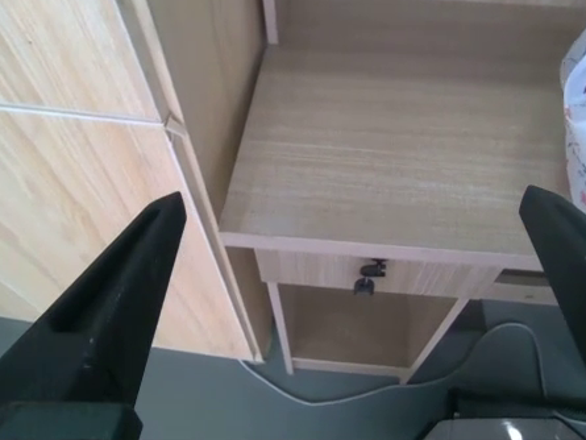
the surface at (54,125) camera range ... 42.2 cm
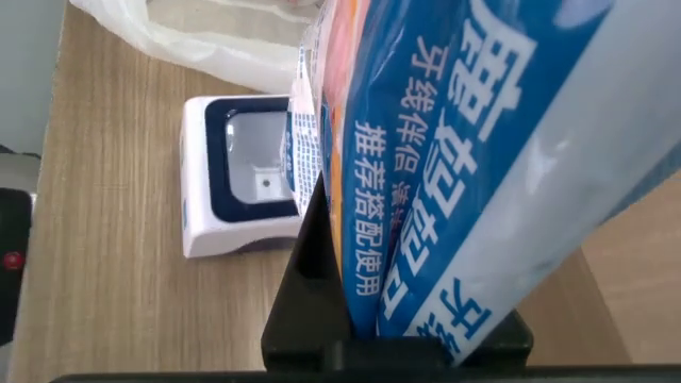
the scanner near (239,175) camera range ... 20.0 cm
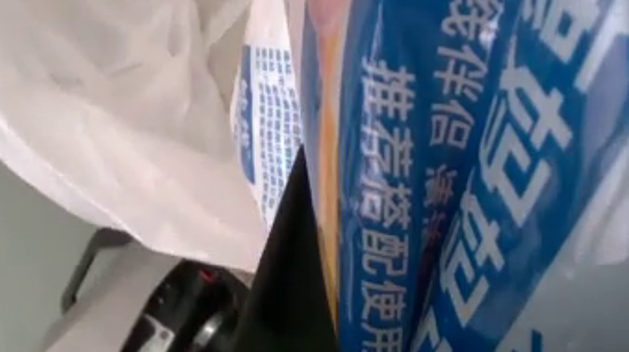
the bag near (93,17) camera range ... 21.8 cm
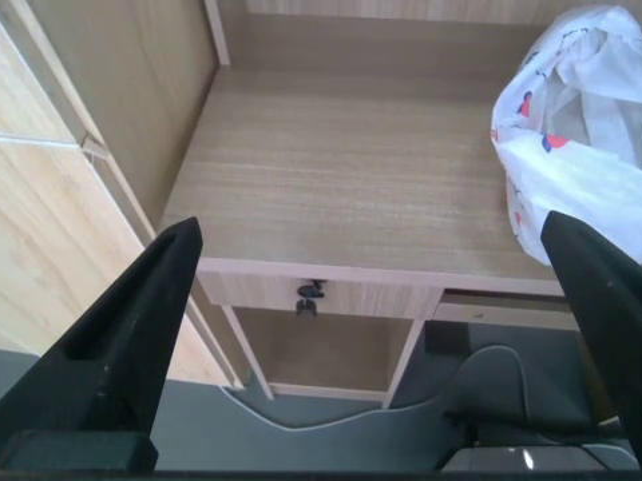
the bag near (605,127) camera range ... 55.1 cm
